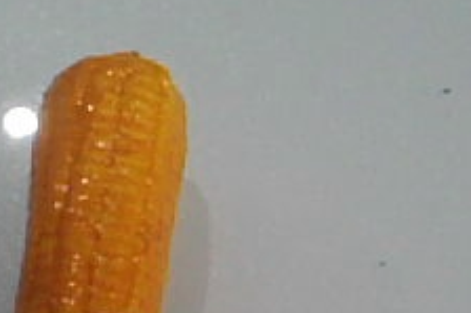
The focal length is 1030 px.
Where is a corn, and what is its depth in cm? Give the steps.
Pixel: (106, 179)
Edges: (21, 277), (163, 293)
Apparent size = sqrt((163 - 21)**2 + (293 - 277)**2) = 143 px
Physical size ~ 3.9 cm
Distance from the camera = focal length * physical size / apparent size = 1030 * 3.9 / 143 = 28.1 cm
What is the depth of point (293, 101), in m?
0.34
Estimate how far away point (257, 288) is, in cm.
31.6
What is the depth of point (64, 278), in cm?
27.3
